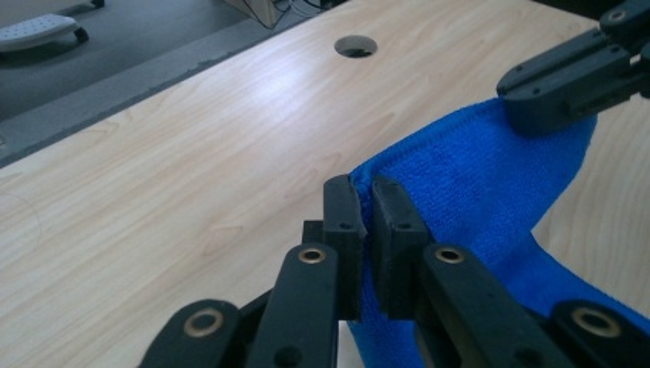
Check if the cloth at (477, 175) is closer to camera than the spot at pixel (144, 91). yes
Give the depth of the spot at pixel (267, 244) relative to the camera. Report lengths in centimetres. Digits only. 22.8
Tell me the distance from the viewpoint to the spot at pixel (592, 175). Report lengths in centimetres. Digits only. 26.1
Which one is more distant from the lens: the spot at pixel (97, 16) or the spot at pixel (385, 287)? spot at pixel (97, 16)
